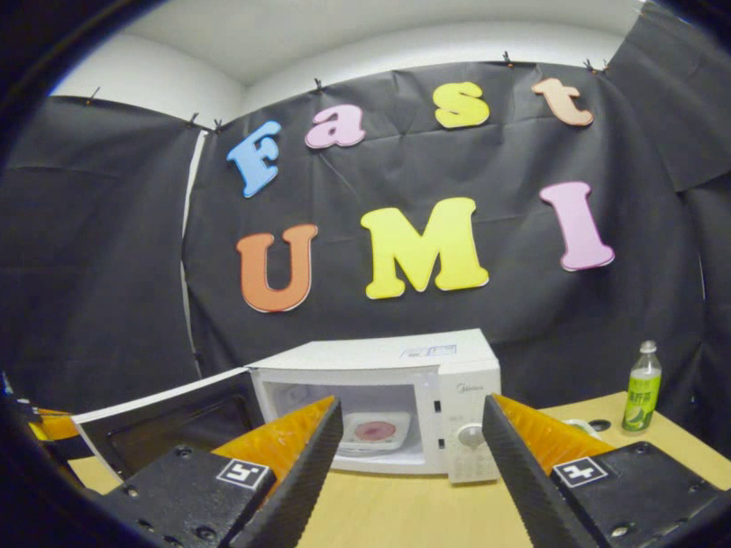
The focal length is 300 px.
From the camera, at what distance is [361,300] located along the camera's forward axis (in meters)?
0.834

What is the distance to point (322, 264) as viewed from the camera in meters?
0.878

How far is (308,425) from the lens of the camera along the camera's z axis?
0.112m

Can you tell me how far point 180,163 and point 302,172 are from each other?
578 mm

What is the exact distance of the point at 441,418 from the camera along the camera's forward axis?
0.363 metres

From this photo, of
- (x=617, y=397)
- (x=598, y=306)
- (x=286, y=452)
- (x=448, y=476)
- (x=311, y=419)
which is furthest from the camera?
(x=598, y=306)

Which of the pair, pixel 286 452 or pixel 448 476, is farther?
pixel 448 476

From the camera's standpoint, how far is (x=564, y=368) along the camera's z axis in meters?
0.596

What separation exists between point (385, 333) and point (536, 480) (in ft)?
2.466

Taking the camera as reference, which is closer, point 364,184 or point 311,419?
point 311,419

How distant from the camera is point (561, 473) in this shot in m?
0.051

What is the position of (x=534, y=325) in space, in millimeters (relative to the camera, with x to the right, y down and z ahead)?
(440, 152, 647)

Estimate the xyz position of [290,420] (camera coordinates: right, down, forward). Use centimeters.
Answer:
(-3.8, 7.7, 11.7)

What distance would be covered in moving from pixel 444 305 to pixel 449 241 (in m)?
0.205

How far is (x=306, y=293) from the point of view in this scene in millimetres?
872

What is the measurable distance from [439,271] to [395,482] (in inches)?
23.77

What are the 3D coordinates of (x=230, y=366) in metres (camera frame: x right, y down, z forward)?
(-0.476, 0.350, 0.872)

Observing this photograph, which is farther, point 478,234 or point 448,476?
point 478,234

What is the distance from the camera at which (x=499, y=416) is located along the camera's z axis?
10.6cm

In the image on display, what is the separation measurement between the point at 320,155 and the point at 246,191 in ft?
1.003

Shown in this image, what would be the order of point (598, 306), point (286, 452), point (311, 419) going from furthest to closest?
1. point (598, 306)
2. point (311, 419)
3. point (286, 452)

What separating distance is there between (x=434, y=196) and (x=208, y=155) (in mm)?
959

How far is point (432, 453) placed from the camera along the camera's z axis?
36.7 cm
